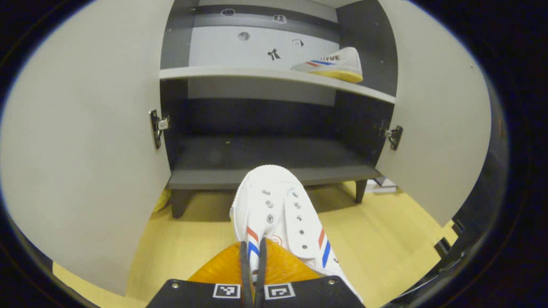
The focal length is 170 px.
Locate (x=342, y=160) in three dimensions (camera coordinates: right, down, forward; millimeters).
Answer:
(175, 18, 413)

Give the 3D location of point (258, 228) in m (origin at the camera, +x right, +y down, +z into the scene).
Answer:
(-0.011, 0.069, 0.128)

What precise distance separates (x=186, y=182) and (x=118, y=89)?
0.655 feet

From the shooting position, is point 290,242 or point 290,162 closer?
point 290,242

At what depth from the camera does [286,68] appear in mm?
467

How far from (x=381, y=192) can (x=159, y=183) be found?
0.629m

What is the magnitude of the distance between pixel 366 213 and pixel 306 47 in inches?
23.15

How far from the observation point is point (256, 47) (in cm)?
42.5

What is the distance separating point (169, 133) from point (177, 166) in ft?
0.249

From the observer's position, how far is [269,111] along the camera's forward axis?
53.0 centimetres

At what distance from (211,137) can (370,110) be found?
476mm

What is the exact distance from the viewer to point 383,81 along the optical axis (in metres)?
0.349

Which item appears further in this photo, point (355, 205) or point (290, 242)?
point (355, 205)

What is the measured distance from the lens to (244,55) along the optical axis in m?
0.431

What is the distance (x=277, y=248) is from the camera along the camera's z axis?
107 mm

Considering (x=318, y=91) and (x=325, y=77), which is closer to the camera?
(x=325, y=77)

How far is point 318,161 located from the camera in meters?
0.390

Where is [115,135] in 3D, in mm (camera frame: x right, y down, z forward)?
(-146, -22, 107)

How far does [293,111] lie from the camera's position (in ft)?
1.808

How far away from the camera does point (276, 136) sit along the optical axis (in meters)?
0.541

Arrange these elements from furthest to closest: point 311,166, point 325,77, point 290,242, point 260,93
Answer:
point 260,93, point 311,166, point 325,77, point 290,242

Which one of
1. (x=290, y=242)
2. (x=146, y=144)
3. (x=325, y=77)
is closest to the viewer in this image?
(x=290, y=242)

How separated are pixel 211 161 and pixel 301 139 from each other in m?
0.306
